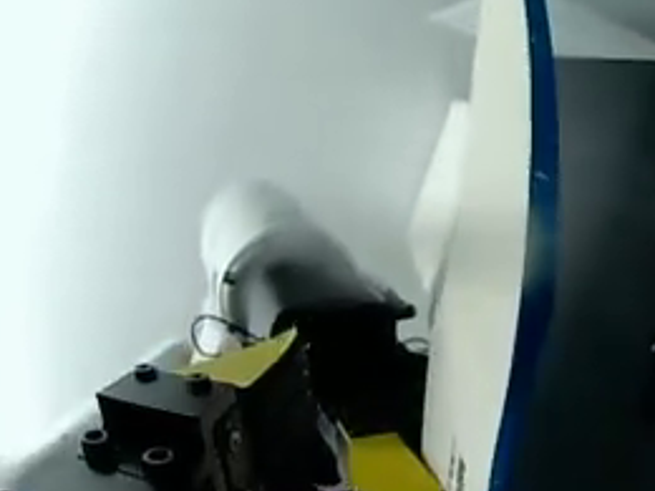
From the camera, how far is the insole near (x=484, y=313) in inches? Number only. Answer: 4.7
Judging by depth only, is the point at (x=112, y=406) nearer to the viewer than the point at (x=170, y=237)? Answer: Yes
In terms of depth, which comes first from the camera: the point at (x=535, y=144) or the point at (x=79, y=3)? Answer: point at (x=535, y=144)
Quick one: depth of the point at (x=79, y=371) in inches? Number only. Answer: 71.2
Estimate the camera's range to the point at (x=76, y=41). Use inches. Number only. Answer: 56.9
